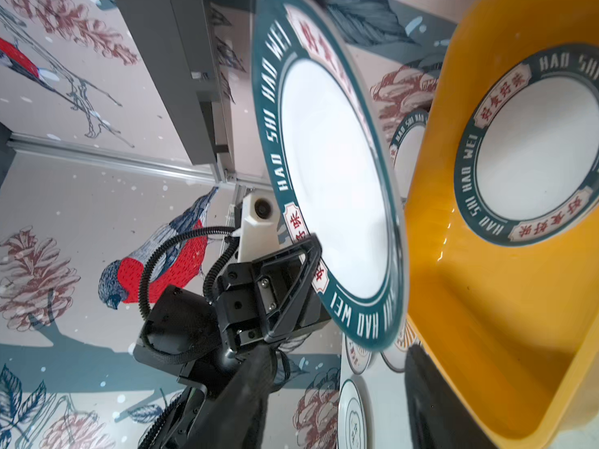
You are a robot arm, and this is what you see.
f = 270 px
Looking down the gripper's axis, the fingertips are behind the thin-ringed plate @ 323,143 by 10.5cm.
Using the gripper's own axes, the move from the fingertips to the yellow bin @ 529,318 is 18.6cm to the right, 12.3cm down and 12.3cm forward.
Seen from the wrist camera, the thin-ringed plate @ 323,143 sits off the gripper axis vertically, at 4.1cm up.
